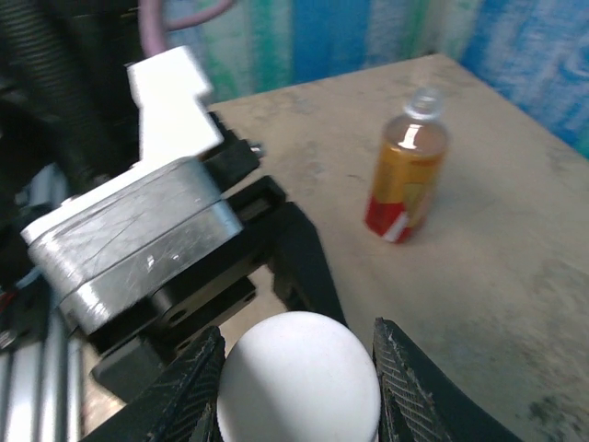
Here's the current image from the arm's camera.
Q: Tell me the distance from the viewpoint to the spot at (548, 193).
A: ~487mm.
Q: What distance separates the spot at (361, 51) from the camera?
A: ~743mm.
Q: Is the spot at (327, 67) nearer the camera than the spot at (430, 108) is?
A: No.
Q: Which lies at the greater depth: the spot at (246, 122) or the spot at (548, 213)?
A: The spot at (246, 122).
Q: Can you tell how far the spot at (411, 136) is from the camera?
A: ~335mm.
